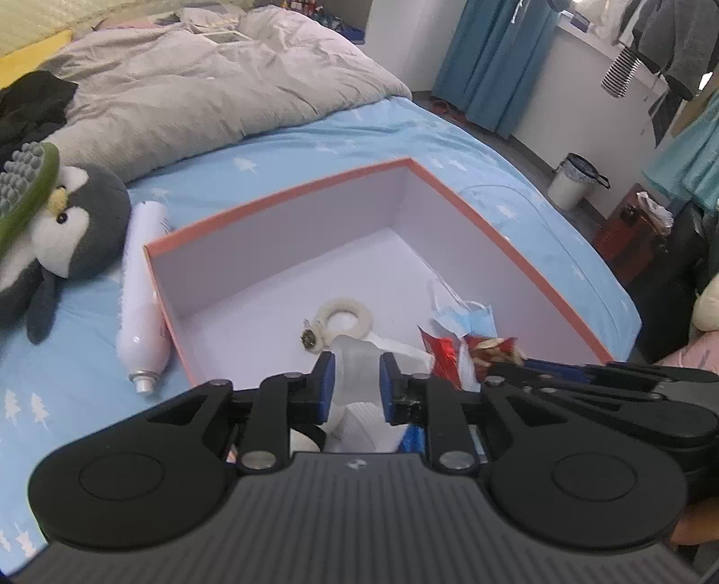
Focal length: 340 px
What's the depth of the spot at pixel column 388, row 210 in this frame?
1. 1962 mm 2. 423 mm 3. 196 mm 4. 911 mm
2
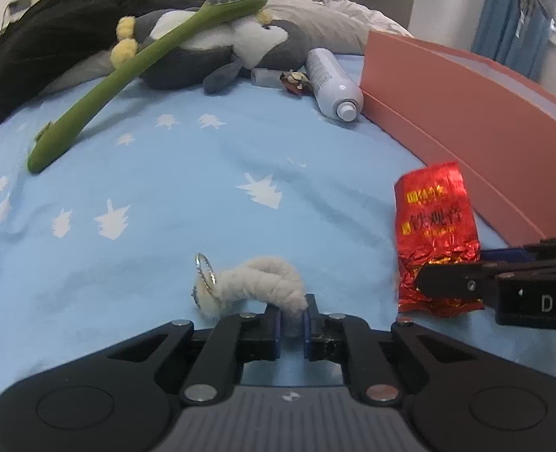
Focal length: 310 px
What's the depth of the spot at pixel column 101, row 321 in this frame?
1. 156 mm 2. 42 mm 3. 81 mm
1
